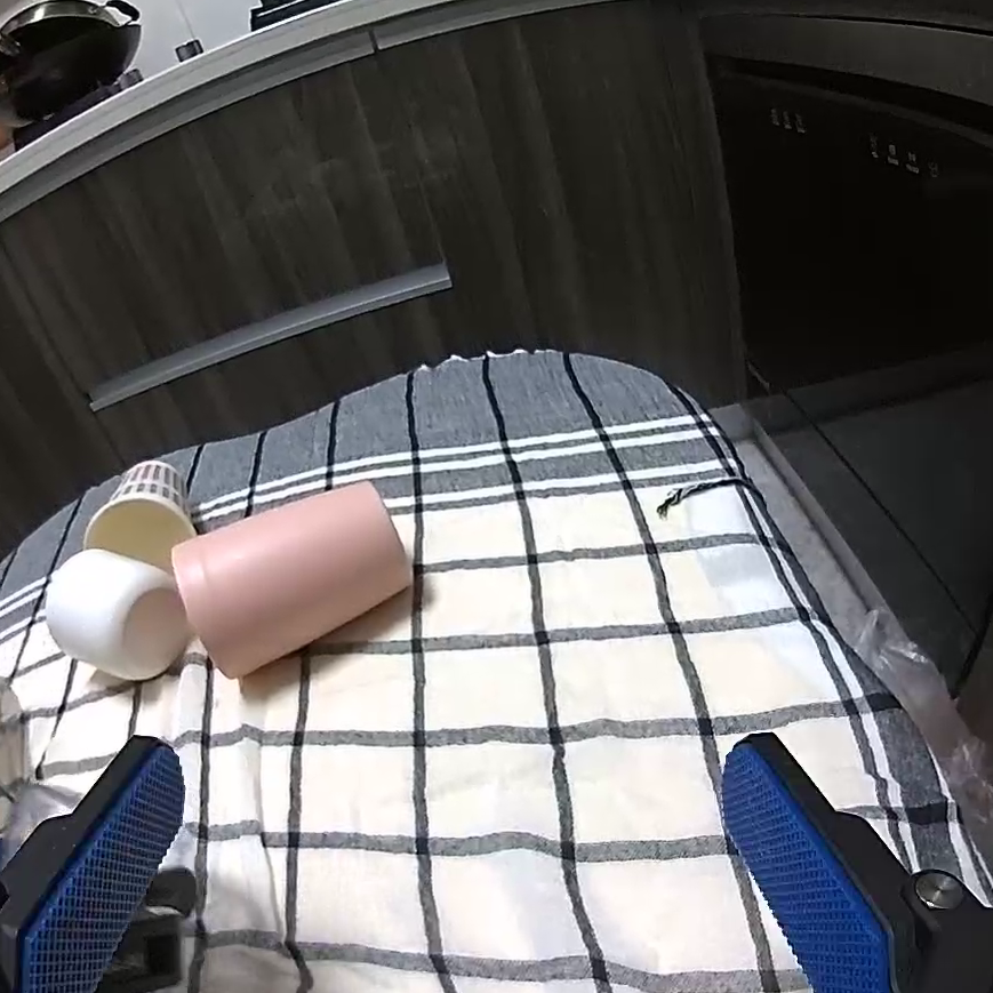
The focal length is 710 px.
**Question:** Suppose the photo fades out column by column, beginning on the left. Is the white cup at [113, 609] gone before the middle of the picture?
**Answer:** Yes

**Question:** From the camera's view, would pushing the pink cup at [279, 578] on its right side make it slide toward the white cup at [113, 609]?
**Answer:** Yes

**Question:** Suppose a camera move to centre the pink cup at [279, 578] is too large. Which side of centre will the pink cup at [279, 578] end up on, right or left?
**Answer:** Right

